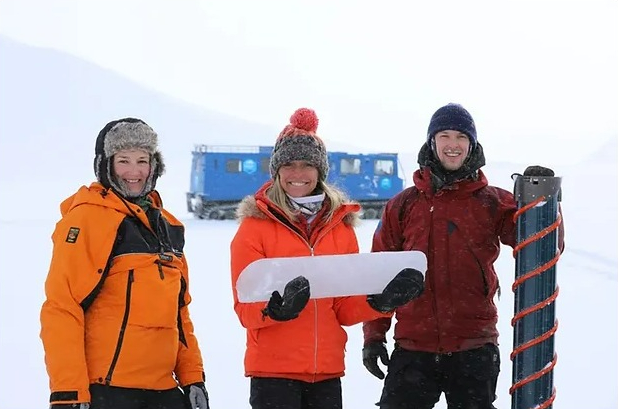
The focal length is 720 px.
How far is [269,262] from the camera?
7.48 feet

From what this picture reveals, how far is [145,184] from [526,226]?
1374 mm

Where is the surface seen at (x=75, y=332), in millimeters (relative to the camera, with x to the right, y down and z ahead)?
(-768, 421, 2367)

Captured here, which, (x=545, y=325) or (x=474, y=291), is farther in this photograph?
(x=474, y=291)

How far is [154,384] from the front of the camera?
2.58m

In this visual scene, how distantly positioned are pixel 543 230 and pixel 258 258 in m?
1.00

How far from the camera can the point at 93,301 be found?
2.46 metres

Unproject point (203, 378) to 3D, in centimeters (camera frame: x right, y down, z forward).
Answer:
(-41, 68, 281)

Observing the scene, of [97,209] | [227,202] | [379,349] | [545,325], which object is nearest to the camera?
[545,325]

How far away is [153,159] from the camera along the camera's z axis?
2715mm

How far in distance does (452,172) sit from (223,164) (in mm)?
18344

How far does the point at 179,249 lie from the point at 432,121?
3.65ft

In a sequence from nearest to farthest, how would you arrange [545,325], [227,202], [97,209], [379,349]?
[545,325], [97,209], [379,349], [227,202]

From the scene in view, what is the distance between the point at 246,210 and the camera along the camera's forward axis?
2678 millimetres

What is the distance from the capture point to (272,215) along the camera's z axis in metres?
2.63

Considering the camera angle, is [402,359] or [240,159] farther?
[240,159]

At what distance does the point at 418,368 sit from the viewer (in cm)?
279

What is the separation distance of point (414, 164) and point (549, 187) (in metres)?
53.0

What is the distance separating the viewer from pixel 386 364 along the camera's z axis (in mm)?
2932

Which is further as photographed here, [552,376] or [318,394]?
[318,394]

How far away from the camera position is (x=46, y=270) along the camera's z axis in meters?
9.44

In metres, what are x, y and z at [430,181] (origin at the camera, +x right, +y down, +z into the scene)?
(0.48, -0.09, 2.82)

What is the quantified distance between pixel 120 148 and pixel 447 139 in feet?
4.06
